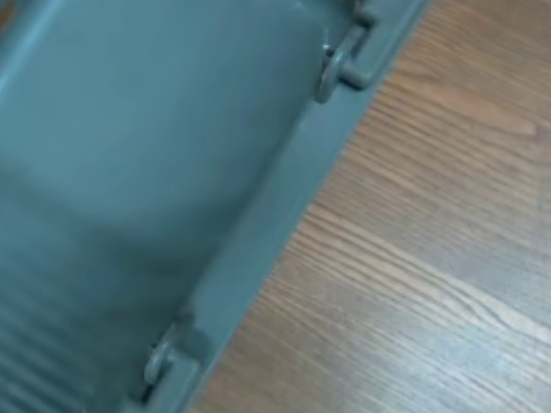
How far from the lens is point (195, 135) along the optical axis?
46.1 centimetres

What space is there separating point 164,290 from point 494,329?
221 mm

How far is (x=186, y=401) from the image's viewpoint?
182 mm

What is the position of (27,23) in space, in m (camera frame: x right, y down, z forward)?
(-0.173, -0.128, 0.474)

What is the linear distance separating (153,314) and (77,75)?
176mm

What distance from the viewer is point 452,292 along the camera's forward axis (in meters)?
0.451

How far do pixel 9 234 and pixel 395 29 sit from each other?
13.41 inches

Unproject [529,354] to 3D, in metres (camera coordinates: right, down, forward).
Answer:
(0.168, 0.098, 0.439)

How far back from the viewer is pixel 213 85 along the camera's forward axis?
1.531 ft

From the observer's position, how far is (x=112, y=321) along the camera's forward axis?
438 millimetres

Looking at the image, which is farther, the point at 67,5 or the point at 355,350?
the point at 67,5

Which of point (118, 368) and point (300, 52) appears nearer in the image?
point (118, 368)

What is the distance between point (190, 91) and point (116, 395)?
209 mm

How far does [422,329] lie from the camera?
0.447m

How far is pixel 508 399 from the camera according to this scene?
43.5 centimetres

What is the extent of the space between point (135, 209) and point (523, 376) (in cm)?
28.1

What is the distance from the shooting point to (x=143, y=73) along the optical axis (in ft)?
1.544

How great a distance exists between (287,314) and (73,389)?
0.149 metres

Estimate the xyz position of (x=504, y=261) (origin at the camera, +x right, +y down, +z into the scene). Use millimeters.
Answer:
(155, 37, 453)

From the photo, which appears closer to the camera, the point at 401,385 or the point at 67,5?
the point at 401,385

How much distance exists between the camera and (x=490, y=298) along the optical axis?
448mm
